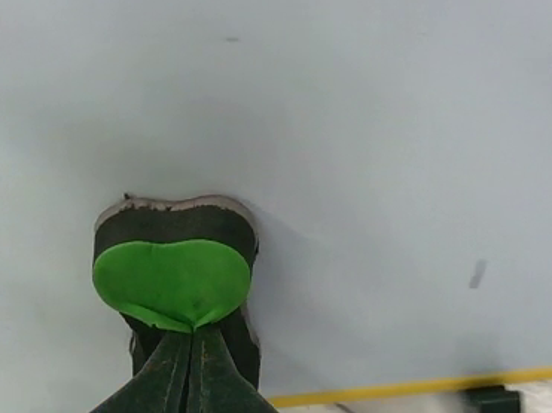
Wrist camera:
Can you tell how far the spot at 533,235 is from the camera? In mm, please. Leave out the unit. Answer: 176
Is the spot at 168,314 nearer to the camera than the spot at 522,337, or the other way round? Answer: spot at 168,314
how far the spot at 133,294 from the spot at 515,202
In mm, please. Leave out the unit. Answer: 109
Depth to the spot at 240,256, please. In mm, please. Leave out the unit. Answer: 131
Checking: how far is the spot at 207,262 from my camera right now? In mm, please. Leave out the unit. Answer: 128
How far does the camera sit from the spot at 515,202? In mm, please. Leave out the unit. Answer: 170
How far does the camera sit from the spot at 133,294? In mm, please. Leave out the unit. Answer: 125
